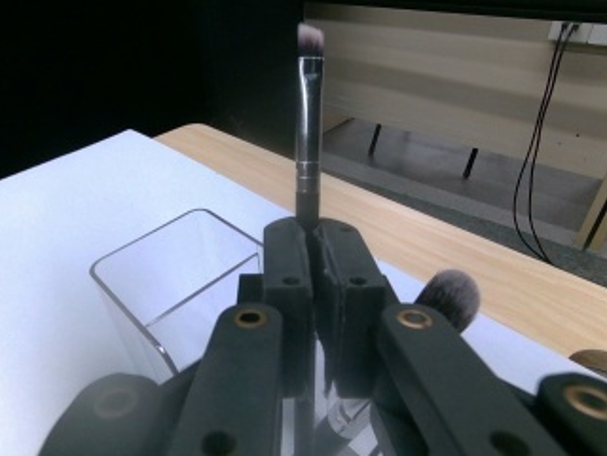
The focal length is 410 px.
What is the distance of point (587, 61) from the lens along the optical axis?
1077 mm

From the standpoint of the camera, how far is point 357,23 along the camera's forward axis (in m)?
1.38

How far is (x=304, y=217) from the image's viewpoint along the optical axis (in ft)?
0.36

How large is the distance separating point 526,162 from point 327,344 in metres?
1.39

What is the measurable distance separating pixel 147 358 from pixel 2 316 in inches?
7.56

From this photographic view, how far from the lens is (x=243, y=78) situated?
3.626ft

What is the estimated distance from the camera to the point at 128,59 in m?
0.85

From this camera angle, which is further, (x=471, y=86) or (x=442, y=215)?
(x=442, y=215)

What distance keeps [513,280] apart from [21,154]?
2.735ft

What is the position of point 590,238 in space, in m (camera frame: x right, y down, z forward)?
(0.875, 0.032, 1.329)

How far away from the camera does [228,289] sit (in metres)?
0.17

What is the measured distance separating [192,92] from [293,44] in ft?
1.18

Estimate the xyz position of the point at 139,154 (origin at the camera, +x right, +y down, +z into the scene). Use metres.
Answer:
(-0.193, -0.086, 0.468)

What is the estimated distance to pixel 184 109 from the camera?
3.287 ft

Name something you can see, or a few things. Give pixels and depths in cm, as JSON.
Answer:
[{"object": "slim makeup brush", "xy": [306, 143], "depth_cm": 10.2}, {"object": "organizer", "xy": [156, 276], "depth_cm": 18.9}]

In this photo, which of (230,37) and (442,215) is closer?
(230,37)

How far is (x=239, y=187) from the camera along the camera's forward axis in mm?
401

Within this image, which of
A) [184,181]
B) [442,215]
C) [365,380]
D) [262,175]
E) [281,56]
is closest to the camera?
[365,380]
